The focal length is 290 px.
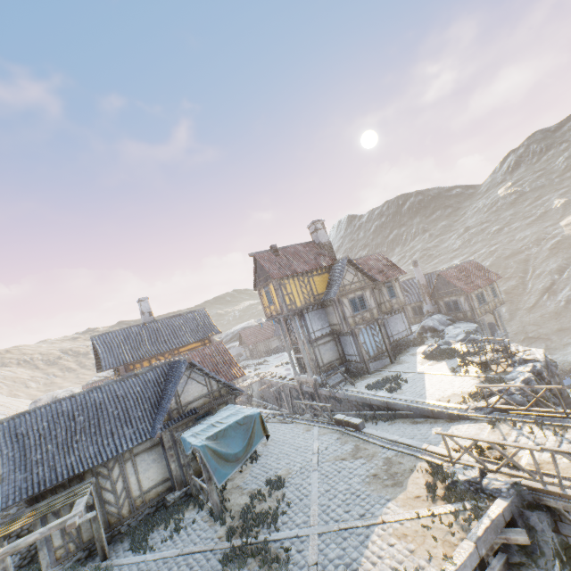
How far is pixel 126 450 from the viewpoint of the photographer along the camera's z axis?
13039 millimetres

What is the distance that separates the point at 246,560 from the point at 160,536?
5035 mm

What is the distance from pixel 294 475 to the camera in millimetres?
12984

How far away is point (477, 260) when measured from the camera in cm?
6900

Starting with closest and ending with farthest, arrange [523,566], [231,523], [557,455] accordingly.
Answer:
[523,566] → [557,455] → [231,523]

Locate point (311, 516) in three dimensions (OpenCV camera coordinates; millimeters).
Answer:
(936, 8198, 10148)

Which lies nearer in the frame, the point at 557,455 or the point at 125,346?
the point at 557,455

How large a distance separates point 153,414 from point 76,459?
3441 mm

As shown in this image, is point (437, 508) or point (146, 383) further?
point (146, 383)

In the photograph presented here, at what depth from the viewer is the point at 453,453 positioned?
10828mm

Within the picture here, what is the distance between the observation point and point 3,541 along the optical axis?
10188 millimetres

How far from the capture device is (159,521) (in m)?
12.4

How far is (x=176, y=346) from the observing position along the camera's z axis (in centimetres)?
2511

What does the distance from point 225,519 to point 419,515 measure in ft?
23.8

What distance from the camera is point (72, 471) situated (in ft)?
39.2

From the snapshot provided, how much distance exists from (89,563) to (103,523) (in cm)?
126

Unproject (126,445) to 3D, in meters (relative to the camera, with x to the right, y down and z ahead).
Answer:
(-7.38, 7.42, 13.23)

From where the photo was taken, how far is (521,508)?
8.21 m

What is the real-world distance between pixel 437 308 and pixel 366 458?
2649 cm

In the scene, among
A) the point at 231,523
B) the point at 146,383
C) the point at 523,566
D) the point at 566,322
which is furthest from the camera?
the point at 566,322

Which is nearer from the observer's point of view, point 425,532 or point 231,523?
point 425,532

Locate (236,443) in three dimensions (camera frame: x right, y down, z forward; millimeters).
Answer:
(-2136, 6955, 12539)

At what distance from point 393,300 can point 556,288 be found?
38362 millimetres
